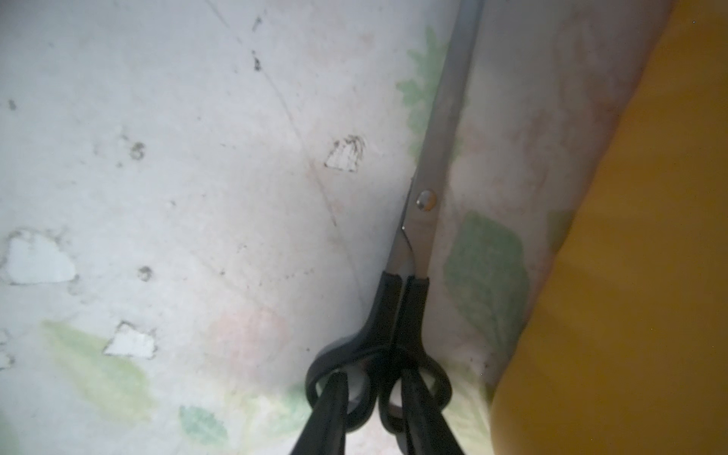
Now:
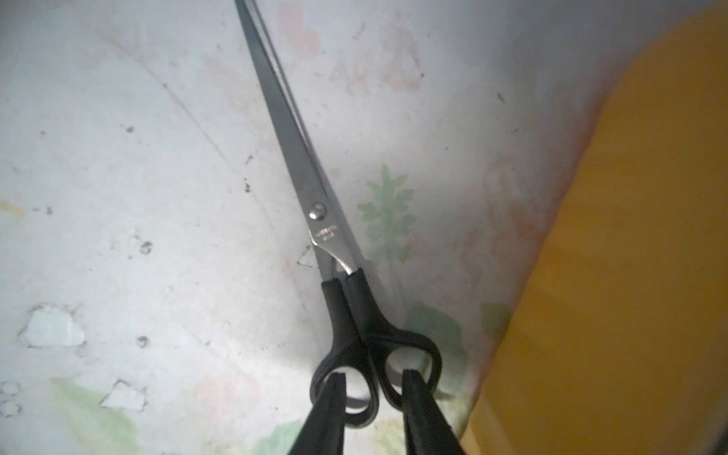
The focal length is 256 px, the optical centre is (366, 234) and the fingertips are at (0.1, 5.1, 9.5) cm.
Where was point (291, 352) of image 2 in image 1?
[321, 280]
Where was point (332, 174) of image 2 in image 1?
[364, 41]
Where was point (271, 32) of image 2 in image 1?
out of view
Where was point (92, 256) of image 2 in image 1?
[73, 164]
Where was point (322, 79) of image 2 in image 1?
out of view
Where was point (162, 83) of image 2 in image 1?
out of view
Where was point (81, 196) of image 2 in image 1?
[50, 84]
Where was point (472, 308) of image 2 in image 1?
[536, 217]
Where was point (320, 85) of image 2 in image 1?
out of view
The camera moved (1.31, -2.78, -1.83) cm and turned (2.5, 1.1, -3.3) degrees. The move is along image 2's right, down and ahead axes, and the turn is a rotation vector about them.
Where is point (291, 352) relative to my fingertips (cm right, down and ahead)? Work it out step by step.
Same point in image 1: (321, 280)
Lens distortion: small, but non-square pixels can throw off triangulation
Depth by eye ≈ 10.6 cm
Right of the camera ≈ -3.1 cm
Down from the camera ≈ 4.6 cm
From the fingertips = (right, down, depth) - fingertips = (-3.1, 4.6, 10.6) - (0.1, 5.1, 9.5) = (-3.2, -0.5, 1.1) cm
Is that point where the fingertips would close? maybe
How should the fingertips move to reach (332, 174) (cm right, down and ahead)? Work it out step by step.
Same point in image 1: (364, 41)
Lens distortion: small
Without the rotation = (364, 41) rotated by (-2.5, -1.1, 3.3) degrees = (370, 58)
Shift in y = 58 - 174 = -116 px
Pixels from centre = 58 - 234 = -176 px
Depth = (focal length × move down - pixels from centre × move ahead) / shift = (256 × (-2.78) - (-176) × (-1.83)) / (-116) = (-711.68 - 322.08) / (-116) = -1033.76 / (-116) = 8.9 cm
Right of the camera = (x - centre x) × depth / focal length = (332 - 366) × 8.9 / 256 = -1.2 cm
Down from the camera = (y - centre y) × depth / focal length = (174 - 234) × 8.9 / 256 = -2.1 cm
From the fingertips = (right, down, depth) - fingertips = (-1.2, -2.1, 8.9) - (0.1, 5.1, 9.5) = (-1.3, -7.2, -0.6) cm
Is that point where the fingertips would close? no
